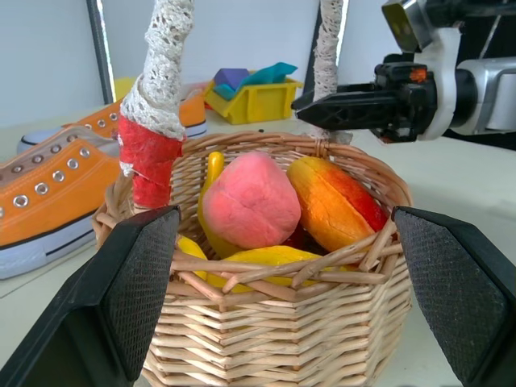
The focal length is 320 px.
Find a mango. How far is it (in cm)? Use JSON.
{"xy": [341, 214], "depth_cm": 21.4}
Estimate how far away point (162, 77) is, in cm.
11.3
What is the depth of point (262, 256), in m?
0.199
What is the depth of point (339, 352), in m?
0.157
